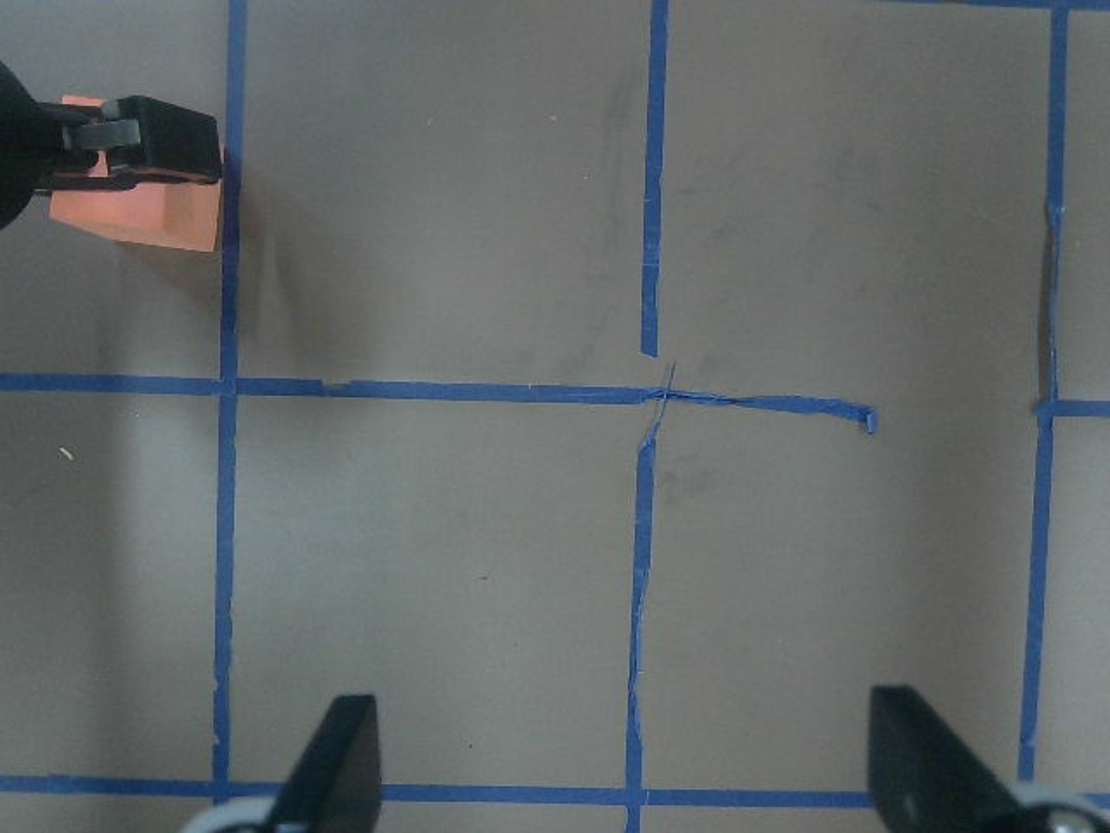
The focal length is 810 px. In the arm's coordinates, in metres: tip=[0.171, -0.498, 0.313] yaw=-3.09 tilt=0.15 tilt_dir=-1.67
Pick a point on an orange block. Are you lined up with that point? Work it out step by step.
Orange block: at (156, 216)
Where the gripper would land: (570, 532)
Gap right in the picture ~ -0.208 m
Gap up in the picture ~ 0.172 m
Picture right, in the arm's axes = (cos(yaw), sin(yaw)) = (cos(-3.09), sin(-3.09)) = (-0.999, -0.052)
Picture up, in the arm's axes = (-sin(yaw), cos(yaw)) = (0.052, -0.999)
Move = gap right * picture right + gap up * picture up = -0.208 * (-0.999, -0.052) + 0.172 * (0.052, -0.999) = (0.217, -0.161) m
Goal = tip + move = (0.171, -0.498) + (0.217, -0.161) = (0.388, -0.659) m
Length of the move = sqrt(0.217**2 + (-0.161)**2) = 0.270 m
Lined up (within 0.02 m)? 0.270 >= 0.02, so no
